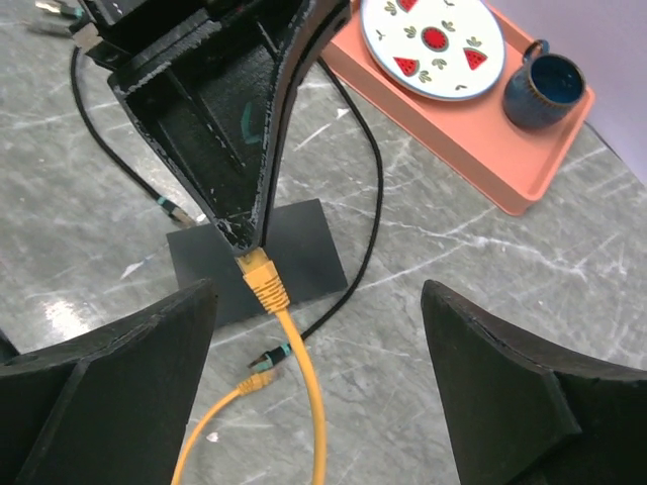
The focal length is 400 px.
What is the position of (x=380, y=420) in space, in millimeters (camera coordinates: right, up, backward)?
(50, -182, -399)

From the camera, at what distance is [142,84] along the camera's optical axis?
5.90 inches

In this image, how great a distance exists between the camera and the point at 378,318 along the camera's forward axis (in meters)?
0.429

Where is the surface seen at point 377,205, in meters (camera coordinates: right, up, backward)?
(0.054, 0.040, -0.461)

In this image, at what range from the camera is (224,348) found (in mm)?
388

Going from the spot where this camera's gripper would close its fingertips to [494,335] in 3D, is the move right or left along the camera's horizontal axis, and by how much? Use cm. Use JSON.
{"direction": "right", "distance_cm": 4.3}

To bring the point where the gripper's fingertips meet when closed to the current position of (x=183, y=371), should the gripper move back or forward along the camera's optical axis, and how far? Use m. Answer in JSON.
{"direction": "back", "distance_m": 0.029}

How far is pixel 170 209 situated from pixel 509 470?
0.390 meters

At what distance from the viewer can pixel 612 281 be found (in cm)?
51.0

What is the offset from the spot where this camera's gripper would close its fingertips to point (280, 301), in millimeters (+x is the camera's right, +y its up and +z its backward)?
(-18, -10, -37)

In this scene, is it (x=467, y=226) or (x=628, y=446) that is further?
(x=467, y=226)

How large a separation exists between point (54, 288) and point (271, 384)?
0.225 meters

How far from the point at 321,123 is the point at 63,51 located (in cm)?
30.1

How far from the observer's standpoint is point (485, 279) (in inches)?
18.55

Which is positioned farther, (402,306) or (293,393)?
(402,306)

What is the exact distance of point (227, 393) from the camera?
1.236ft

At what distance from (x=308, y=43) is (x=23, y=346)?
371 mm

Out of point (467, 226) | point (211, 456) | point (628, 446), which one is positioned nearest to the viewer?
point (628, 446)

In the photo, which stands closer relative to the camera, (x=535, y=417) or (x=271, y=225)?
(x=535, y=417)

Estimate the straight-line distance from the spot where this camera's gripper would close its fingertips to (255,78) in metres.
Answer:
0.090

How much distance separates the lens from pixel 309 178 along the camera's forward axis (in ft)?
1.509

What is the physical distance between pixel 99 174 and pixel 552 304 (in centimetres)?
53.6

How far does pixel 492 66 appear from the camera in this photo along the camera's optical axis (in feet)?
1.738

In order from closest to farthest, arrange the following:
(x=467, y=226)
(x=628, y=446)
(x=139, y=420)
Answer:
(x=628, y=446)
(x=139, y=420)
(x=467, y=226)

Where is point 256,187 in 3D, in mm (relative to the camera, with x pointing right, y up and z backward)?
(-32, 23, -171)

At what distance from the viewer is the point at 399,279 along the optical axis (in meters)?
0.448

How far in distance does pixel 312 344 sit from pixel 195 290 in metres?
0.291
